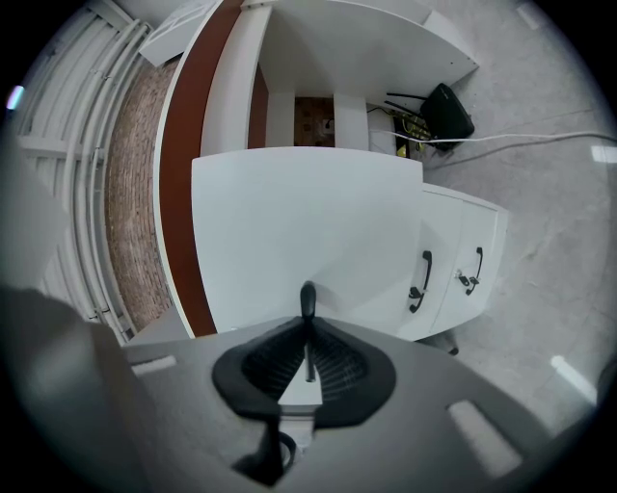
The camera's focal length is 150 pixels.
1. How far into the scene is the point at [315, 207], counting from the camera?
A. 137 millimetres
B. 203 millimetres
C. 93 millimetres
C
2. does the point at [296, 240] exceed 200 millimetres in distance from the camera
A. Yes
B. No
B
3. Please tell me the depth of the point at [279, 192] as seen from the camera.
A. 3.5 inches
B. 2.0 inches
A
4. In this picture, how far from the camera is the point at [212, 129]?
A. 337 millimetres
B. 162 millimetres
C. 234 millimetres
B
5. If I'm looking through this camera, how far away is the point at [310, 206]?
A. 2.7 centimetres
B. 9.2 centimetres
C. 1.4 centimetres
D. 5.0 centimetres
B
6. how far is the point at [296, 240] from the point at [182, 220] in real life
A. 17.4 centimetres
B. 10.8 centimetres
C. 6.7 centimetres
A
